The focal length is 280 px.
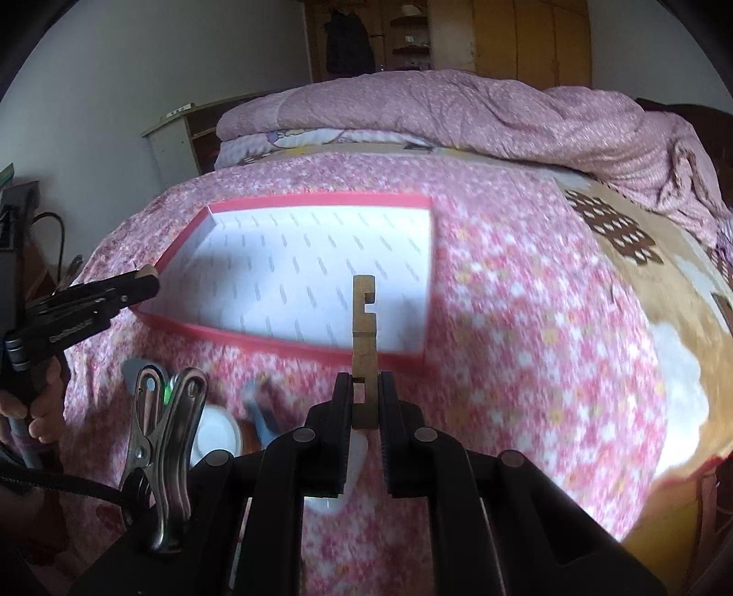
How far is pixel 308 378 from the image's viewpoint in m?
0.19

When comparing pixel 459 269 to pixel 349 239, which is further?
pixel 349 239

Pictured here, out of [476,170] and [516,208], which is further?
[476,170]

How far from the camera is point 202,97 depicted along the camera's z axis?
4.315ft

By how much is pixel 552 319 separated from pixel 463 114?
63.7 centimetres

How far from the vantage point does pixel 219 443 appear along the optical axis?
5.05 inches

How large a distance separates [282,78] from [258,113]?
2280 mm

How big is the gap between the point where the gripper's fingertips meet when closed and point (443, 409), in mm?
70

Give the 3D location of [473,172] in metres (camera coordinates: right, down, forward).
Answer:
(0.193, -0.244, 0.442)

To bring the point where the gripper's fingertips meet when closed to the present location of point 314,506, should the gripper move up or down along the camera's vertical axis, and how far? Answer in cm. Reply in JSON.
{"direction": "down", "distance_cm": 7.5}

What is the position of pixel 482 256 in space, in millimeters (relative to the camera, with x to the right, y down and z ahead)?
(107, -47, 243)

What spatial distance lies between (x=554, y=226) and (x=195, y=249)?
0.46 m

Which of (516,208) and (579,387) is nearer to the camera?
(579,387)

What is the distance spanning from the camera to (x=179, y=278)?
10.74 inches

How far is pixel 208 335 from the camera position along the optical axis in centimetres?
19.9

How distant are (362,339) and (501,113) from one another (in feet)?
2.34

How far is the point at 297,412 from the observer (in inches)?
7.03

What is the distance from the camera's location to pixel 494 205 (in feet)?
1.14

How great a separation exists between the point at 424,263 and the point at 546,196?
29.9cm

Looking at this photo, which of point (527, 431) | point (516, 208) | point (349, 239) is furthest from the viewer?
point (516, 208)

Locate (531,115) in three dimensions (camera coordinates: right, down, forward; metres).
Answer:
(0.390, -0.455, 0.466)

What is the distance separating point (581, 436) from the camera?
0.14 metres

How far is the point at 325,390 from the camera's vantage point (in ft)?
0.61

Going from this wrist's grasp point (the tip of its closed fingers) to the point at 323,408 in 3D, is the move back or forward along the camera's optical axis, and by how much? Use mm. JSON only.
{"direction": "back", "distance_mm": 37}

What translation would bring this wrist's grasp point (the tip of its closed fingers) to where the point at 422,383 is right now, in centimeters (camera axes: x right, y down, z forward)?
(3.6, 1.4, 5.2)

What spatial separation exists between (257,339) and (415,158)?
48.1 cm

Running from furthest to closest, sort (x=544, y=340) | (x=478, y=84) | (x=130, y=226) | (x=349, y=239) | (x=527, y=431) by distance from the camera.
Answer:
(x=478, y=84)
(x=130, y=226)
(x=349, y=239)
(x=544, y=340)
(x=527, y=431)
